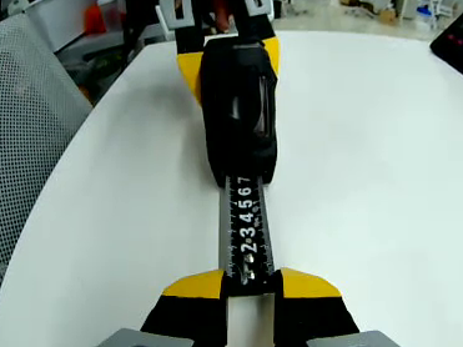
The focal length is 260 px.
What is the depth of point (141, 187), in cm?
17.8
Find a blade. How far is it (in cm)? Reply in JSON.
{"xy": [246, 257], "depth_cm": 11.9}
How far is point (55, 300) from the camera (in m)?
0.102
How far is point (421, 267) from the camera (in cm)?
11.9
